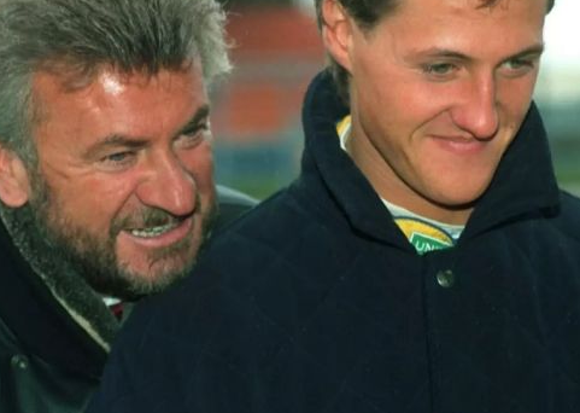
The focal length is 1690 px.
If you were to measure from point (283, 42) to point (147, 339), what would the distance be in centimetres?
1673

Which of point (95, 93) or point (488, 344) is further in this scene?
point (95, 93)

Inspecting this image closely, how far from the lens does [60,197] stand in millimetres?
2422

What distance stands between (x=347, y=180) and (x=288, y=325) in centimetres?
18

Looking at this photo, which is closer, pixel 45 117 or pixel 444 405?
pixel 444 405

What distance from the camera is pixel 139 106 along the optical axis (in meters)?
2.36

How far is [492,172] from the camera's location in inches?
76.5

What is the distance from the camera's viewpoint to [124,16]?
93.5 inches

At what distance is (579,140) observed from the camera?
1269cm

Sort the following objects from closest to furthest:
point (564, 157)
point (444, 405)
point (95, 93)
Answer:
point (444, 405) → point (95, 93) → point (564, 157)

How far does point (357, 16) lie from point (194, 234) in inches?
20.6

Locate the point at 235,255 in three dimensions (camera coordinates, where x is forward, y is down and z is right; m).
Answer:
(2.00, 0.06, -0.06)

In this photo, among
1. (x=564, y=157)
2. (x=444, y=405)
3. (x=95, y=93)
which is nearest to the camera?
(x=444, y=405)

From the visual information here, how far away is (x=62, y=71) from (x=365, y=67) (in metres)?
0.61

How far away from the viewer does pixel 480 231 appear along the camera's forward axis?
1.99m

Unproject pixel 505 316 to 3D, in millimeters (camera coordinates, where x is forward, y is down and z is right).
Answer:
(1980, 130, 253)

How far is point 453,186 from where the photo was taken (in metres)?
1.92

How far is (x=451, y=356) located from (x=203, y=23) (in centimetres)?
79

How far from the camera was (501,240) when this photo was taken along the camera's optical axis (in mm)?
2019

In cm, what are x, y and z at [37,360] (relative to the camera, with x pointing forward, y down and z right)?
(235, 22, -35)

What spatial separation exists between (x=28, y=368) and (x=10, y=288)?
116 mm

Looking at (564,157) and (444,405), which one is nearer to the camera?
(444,405)

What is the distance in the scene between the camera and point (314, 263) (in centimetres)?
198
